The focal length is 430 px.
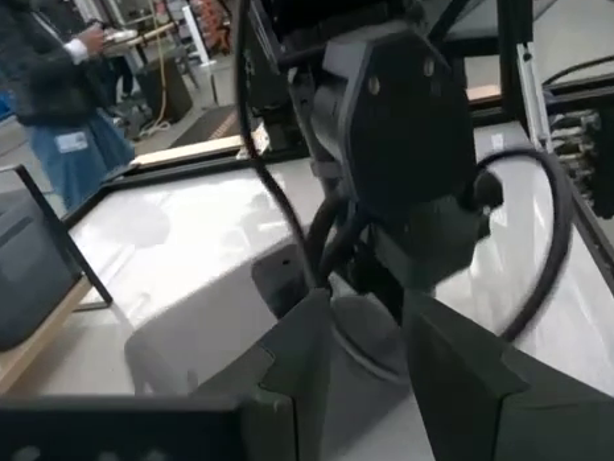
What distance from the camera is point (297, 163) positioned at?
0.693m

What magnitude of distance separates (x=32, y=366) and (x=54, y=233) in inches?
5.50

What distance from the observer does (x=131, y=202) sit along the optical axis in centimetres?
75.3

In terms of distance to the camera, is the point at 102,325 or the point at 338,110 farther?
the point at 102,325

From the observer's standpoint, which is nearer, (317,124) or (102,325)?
(317,124)

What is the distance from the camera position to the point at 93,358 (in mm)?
434

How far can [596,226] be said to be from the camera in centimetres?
38.0

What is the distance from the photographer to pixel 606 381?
0.865 ft

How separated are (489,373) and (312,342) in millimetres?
30

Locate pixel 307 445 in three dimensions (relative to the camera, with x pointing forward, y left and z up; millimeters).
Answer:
(69, 0, -35)

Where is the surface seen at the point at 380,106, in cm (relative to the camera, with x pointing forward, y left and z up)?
(15.2, -2.7, 4.5)

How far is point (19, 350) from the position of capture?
400 millimetres

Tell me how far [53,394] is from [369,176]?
41.4 centimetres

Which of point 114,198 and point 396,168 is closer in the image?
point 396,168

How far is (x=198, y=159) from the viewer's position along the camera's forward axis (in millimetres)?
798

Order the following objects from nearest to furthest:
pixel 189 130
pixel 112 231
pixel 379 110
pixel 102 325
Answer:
pixel 379 110
pixel 102 325
pixel 112 231
pixel 189 130

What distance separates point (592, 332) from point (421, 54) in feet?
0.844

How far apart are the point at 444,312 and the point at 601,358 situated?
265 millimetres

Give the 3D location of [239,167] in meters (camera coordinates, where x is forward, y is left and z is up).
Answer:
(0.738, 0.114, 0.108)

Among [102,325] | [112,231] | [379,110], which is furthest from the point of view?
[112,231]

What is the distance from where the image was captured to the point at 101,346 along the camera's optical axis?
0.447 m

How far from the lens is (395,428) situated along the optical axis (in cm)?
28.2

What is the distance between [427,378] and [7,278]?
1.410 feet
